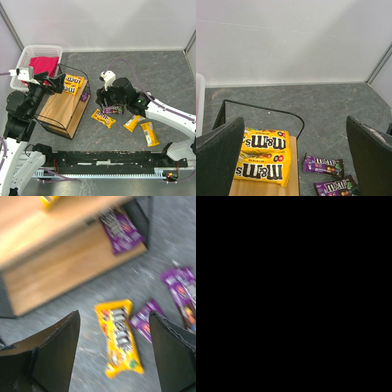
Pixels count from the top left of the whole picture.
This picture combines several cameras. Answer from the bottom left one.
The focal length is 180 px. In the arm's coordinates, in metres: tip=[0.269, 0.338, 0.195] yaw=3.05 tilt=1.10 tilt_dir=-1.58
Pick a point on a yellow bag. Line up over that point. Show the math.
Yellow bag: pixel (119, 339)
Where the gripper would land: (129, 323)
Error right in the image ≈ -0.017 m
Error up in the image ≈ -0.027 m
Image right, in the arm's axes = (cos(yaw), sin(yaw)) = (cos(3.05), sin(3.05)) = (-0.996, 0.091)
Image up, in the arm's axes = (-sin(yaw), cos(yaw)) = (-0.091, -0.996)
Move = error right × image right + error up × image up = -0.017 × (-0.996, 0.091) + (-0.027) × (-0.091, -0.996) = (0.019, 0.025) m
Target = tip + move = (0.269, 0.338) + (0.019, 0.025) = (0.288, 0.363) m
Length of the move = √(0.019² + 0.025²) = 0.031 m
Lined up already (within 0.02 m)? 0.031 ≥ 0.02, so no
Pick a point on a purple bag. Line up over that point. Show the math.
Purple bag: pixel (144, 318)
Where the gripper would land: (129, 323)
Error right in the image ≈ 0.024 m
Error up in the image ≈ 0.008 m
Image right, in the arm's axes = (cos(yaw), sin(yaw)) = (cos(3.05), sin(3.05)) = (-0.996, 0.091)
Image up, in the arm's axes = (-sin(yaw), cos(yaw)) = (-0.091, -0.996)
Move = error right × image right + error up × image up = 0.024 × (-0.996, 0.091) + 0.008 × (-0.091, -0.996) = (-0.025, -0.006) m
Target = tip + move = (0.269, 0.338) + (-0.025, -0.006) = (0.244, 0.332) m
Length of the move = √((-0.025)² + (-0.006)²) = 0.026 m
Lined up already (within 0.02 m)? 0.026 ≥ 0.02, so no
